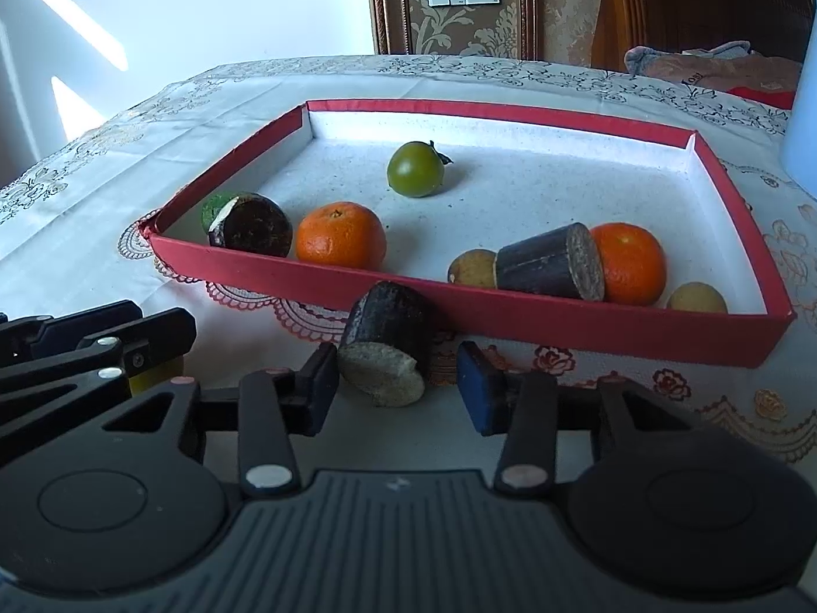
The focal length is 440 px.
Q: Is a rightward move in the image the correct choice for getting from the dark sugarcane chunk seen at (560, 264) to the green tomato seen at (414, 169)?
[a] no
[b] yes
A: a
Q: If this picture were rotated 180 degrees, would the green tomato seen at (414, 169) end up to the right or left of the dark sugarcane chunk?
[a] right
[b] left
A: a
